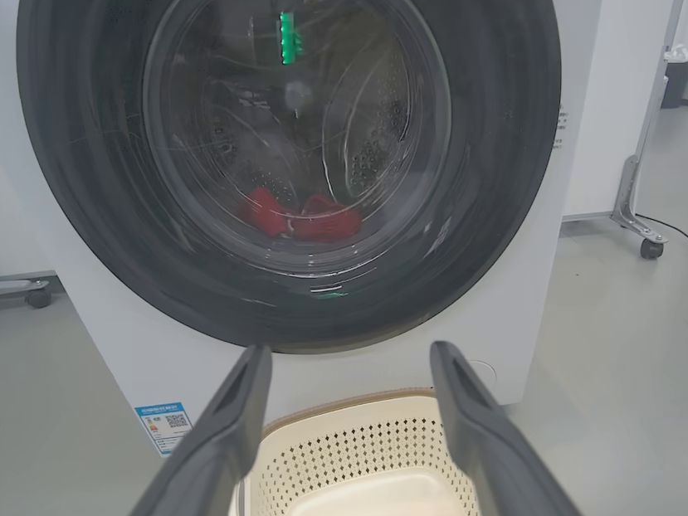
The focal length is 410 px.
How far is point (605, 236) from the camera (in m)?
1.175
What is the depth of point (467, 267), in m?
0.429
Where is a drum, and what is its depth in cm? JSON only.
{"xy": [377, 142], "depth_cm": 43.4}
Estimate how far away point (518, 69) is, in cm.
33.9
